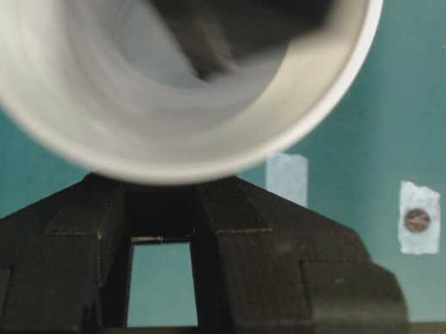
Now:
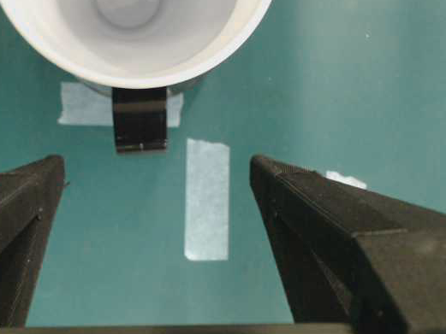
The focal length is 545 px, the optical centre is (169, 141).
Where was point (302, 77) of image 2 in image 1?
[380, 91]
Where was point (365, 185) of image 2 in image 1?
[437, 195]
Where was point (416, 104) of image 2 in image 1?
out of view
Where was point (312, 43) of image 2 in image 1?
[391, 56]
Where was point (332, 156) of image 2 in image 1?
[406, 168]
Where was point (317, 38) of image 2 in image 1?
[396, 51]
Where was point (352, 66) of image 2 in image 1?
[430, 79]
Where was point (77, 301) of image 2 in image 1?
[166, 298]
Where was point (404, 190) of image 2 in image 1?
out of view
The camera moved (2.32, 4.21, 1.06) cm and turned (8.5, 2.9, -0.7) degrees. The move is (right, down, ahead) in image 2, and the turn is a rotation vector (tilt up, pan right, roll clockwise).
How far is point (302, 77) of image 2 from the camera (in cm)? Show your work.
Match in image 1: (380, 91)
Lens distortion: small
With the camera's turn undone = (380, 91) rotated by (-8.5, -2.9, 0.7) degrees = (348, 175)
Disparity in y = 175 - 77 = 98 px
Pixels from centre = 175 - 141 = 34 px
Depth = (focal length * move down - pixels from centre * move ahead) / disparity = (545 * 4.21 - 34 * 1.06) / 98 = (2294.45 - 36.04) / 98 = 2258.41 / 98 = 23.0 cm
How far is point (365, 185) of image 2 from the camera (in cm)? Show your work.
Match in image 1: (437, 195)
Lens distortion: small
With the camera's turn undone = (437, 195) rotated by (-8.5, -2.9, 0.7) degrees = (409, 279)
Disparity in y = 279 - 185 = 94 px
Pixels from centre = 279 - 141 = 138 px
Depth = (focal length * move down - pixels from centre * move ahead) / disparity = (545 * 4.21 - 138 * 1.06) / 94 = (2294.45 - 146.28) / 94 = 2148.17 / 94 = 22.9 cm
